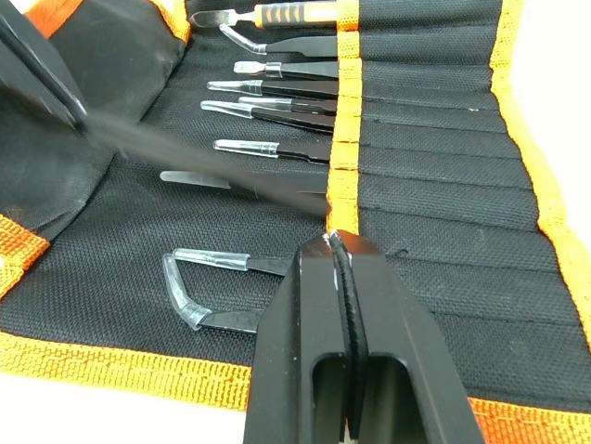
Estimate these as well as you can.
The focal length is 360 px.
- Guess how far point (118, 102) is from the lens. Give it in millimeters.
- about 157 millimeters
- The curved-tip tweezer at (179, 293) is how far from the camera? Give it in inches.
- about 4.1 inches
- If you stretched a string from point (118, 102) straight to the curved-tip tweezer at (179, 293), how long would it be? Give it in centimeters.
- about 9.9 centimeters
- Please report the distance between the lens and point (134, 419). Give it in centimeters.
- about 8.7 centimeters
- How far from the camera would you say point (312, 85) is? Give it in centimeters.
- about 16.6 centimeters
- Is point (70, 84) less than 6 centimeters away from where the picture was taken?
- nope
